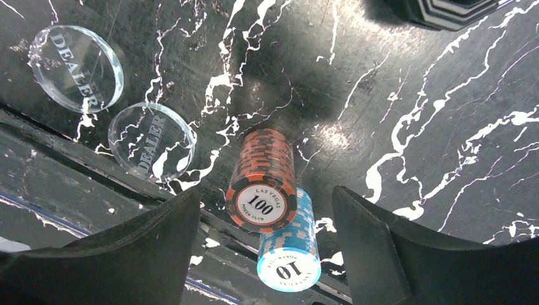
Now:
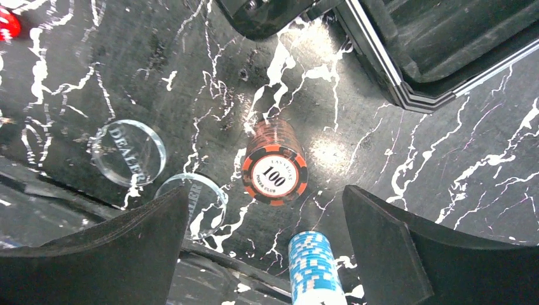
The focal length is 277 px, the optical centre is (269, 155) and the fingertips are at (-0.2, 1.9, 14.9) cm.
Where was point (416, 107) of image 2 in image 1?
[440, 19]
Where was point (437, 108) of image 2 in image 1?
[467, 24]
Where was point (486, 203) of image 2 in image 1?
[499, 171]
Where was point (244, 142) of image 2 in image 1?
[218, 67]
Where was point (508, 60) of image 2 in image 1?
out of view
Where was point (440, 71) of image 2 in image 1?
out of view
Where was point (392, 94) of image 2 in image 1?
[407, 8]
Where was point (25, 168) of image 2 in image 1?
out of view
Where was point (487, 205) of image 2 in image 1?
[499, 173]
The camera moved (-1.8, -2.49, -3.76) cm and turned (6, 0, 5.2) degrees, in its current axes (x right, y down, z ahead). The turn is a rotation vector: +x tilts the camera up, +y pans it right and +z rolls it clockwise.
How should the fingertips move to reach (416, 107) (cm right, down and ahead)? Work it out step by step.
In image 1: (440, 19)
Lens distortion: small
Corrected for the turn = (440, 19) rotated by (-6, 0, -5.2) degrees = (421, 39)
Disparity in y = 39 − 107 = -68 px
Pixels from centre = 39 − 155 = -116 px
Depth = (focal length × move down − pixels from centre × move ahead) / disparity = (277 × (-2.49) − (-116) × (-3.76)) / (-68) = (-689.73 − 436.16) / (-68) = -1125.89 / (-68) = 16.6 cm
Right of the camera = (x − centre x) × depth / focal length = (416 − 269) × 16.6 / 277 = 8.8 cm
Down from the camera = (y − centre y) × depth / focal length = (107 − 155) × 16.6 / 277 = -2.9 cm
From the fingertips = (right, down, depth) − fingertips = (8.8, -2.9, 16.6) − (-0.2, 1.9, 14.9) = (9.0, -4.8, 1.7) cm
Would closing now pinch that exact spot? no
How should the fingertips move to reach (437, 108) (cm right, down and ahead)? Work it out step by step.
In image 1: (467, 24)
Lens distortion: small
Corrected for the turn = (467, 24) rotated by (-6, 0, -5.2) degrees = (447, 42)
Disparity in y = 42 − 108 = -66 px
Pixels from centre = 42 − 155 = -113 px
Depth = (focal length × move down − pixels from centre × move ahead) / disparity = (277 × (-2.49) − (-113) × (-3.76)) / (-66) = (-689.73 − 424.88) / (-66) = -1114.61 / (-66) = 16.9 cm
Right of the camera = (x − centre x) × depth / focal length = (437 − 269) × 16.9 / 277 = 10.2 cm
Down from the camera = (y − centre y) × depth / focal length = (108 − 155) × 16.9 / 277 = -2.9 cm
From the fingertips = (right, down, depth) − fingertips = (10.2, -2.9, 16.9) − (-0.2, 1.9, 14.9) = (10.4, -4.8, 2.0) cm
Would closing now pinch that exact spot? no
